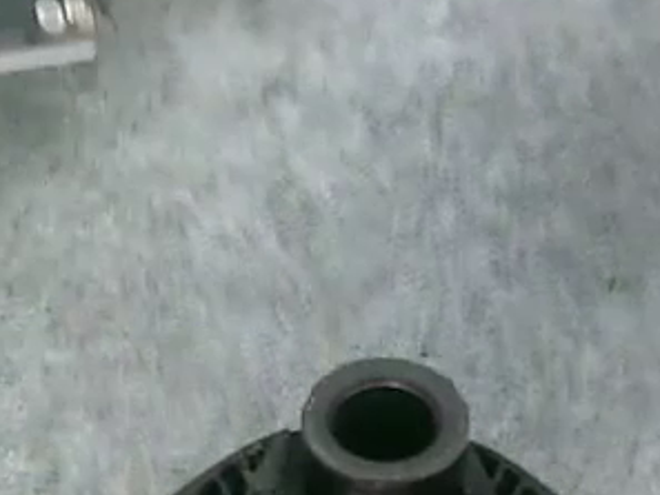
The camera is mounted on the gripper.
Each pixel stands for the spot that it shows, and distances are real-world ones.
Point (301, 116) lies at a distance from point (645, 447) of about 135 mm.
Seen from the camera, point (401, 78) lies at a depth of 283 mm.
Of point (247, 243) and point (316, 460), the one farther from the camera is point (247, 243).
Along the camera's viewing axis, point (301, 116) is 281 mm out.
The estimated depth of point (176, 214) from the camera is 277 mm.
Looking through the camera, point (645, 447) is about 275 mm away.
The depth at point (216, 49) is 281 mm.
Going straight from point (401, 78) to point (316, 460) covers 185 mm.
